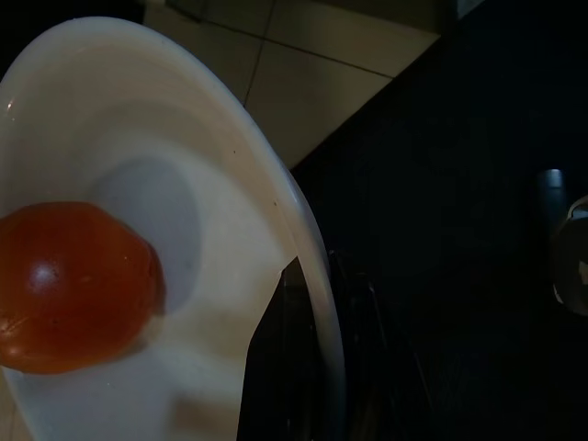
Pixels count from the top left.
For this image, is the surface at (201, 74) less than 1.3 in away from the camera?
no
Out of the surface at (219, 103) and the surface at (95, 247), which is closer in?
surface at (219, 103)
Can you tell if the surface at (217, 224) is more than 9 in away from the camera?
no
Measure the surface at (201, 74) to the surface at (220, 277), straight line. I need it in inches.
2.9
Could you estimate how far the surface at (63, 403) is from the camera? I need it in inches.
5.9
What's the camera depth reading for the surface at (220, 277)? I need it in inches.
5.1
